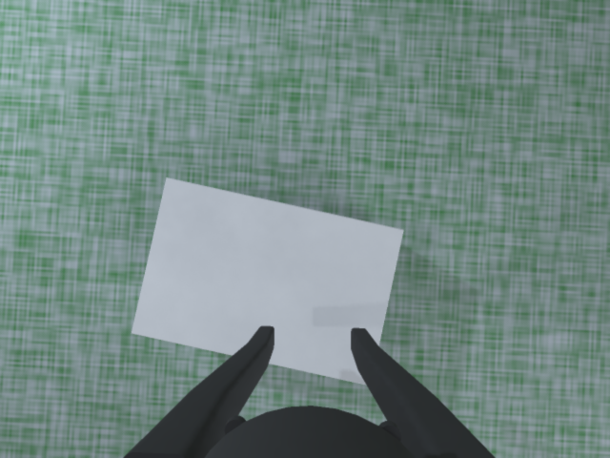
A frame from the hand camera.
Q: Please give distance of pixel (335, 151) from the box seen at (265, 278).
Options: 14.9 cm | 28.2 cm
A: 14.9 cm
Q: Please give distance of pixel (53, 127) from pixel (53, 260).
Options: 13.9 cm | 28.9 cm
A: 13.9 cm
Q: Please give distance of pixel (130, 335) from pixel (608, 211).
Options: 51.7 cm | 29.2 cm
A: 51.7 cm
